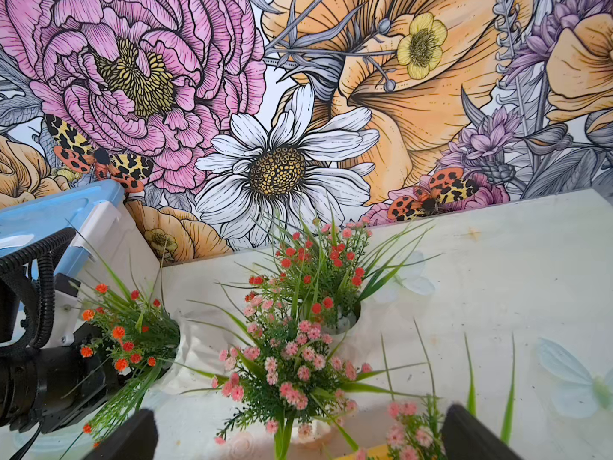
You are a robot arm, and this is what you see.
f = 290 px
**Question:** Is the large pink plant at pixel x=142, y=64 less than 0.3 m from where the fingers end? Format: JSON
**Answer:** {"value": false}

